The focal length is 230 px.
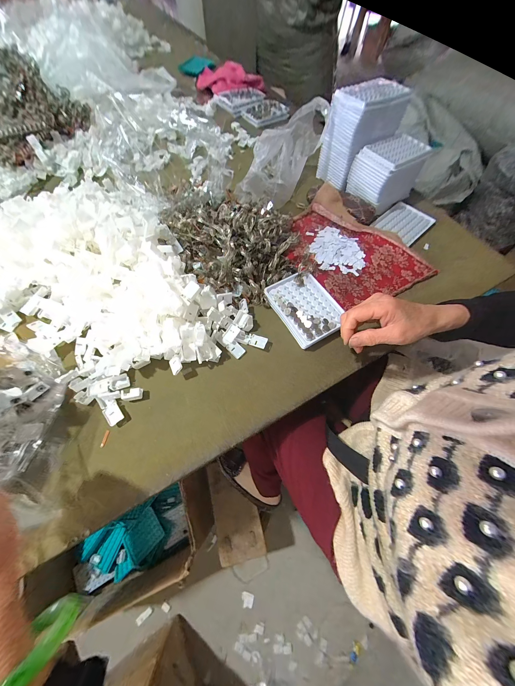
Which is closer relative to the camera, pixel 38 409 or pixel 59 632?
pixel 59 632

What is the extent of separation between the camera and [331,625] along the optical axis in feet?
2.425

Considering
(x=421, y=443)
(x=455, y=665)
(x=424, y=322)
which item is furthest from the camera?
(x=424, y=322)

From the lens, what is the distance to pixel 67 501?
28.6cm

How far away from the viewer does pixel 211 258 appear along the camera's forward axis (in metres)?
0.417

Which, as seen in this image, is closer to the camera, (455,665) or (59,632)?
(455,665)

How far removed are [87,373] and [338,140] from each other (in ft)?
2.215

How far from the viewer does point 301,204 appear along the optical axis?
545 mm

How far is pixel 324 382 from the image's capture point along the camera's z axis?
1.185 feet

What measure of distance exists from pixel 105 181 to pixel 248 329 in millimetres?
524

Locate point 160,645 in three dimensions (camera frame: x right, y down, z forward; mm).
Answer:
(-265, 823, 624)

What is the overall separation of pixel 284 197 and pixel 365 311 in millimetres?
366

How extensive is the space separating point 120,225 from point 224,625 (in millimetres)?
1162

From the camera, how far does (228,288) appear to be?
0.419 m

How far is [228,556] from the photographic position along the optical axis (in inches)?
25.15

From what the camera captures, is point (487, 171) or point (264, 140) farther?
point (487, 171)

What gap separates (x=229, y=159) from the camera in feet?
2.111

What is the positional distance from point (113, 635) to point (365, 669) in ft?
2.510

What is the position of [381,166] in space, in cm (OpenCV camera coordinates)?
(25.2, -36.1, 46.8)

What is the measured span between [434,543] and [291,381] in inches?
8.93

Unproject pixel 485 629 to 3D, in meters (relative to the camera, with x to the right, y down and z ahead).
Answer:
(0.114, 0.143, 0.114)

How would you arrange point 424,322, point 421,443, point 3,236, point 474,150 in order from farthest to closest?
1. point 474,150
2. point 3,236
3. point 424,322
4. point 421,443

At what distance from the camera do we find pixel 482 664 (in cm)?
10.3
